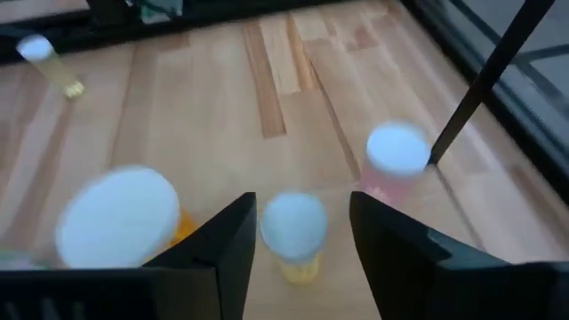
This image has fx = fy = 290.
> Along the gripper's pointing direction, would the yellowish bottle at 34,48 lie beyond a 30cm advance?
No.
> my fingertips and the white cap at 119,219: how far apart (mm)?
Approximately 72mm.
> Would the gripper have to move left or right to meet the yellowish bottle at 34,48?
left
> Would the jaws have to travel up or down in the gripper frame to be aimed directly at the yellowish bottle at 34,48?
Up.
